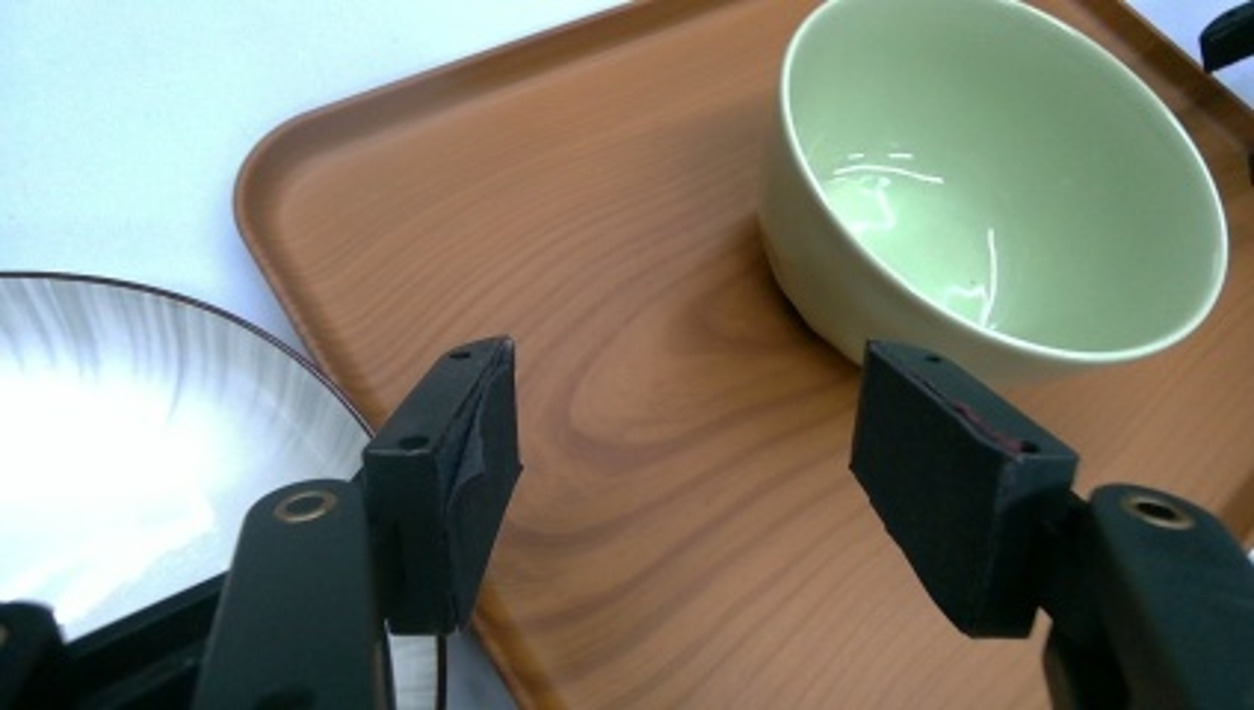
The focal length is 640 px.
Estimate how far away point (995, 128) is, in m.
0.208
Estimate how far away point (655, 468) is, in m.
0.179
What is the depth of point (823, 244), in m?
0.151
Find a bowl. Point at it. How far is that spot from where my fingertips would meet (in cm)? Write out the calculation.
Where the fingertips would meet: at (682, 398), depth ≈ 11.4 cm
Bowl: at (989, 211), depth ≈ 21.8 cm
Ahead = object depth - fingertip depth = 21.8 - 11.4 = 10.4 cm
Right of the fingertips ≈ 11.4 cm
Down from the fingertips ≈ -5.7 cm
Straight-line distance = √(ahead² + right² + down²) = √(10.4² + 11.4² + (-5.7)²) = 16.5 cm
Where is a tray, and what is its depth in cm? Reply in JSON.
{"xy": [510, 196], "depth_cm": 20.6}
